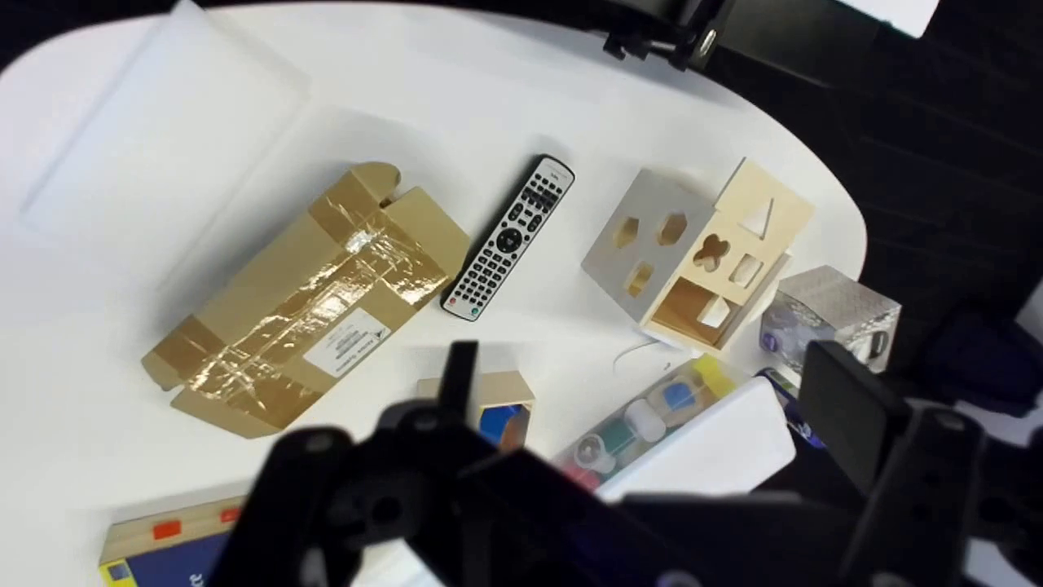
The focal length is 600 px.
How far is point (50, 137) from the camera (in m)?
0.478
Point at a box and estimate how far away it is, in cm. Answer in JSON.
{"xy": [363, 259], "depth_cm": 56.4}
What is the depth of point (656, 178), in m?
0.677
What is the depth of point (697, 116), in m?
0.699
